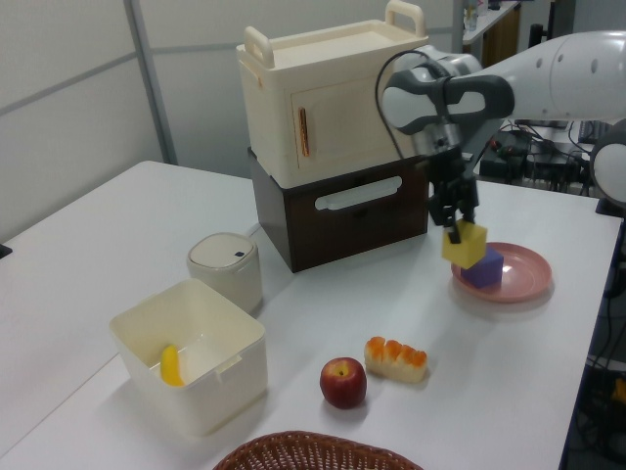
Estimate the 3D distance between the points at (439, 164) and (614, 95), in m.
0.41
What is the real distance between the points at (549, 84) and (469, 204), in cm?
40.2
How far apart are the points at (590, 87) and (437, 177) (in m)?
0.40
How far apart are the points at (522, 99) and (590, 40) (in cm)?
10.6
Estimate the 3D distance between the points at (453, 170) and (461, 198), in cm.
6.9
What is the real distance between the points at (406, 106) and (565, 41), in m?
0.25
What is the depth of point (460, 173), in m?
1.08
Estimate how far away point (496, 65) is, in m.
0.81
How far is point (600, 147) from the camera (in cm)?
66.2
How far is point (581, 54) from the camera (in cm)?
70.9
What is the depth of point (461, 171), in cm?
108.0
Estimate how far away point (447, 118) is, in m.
0.88
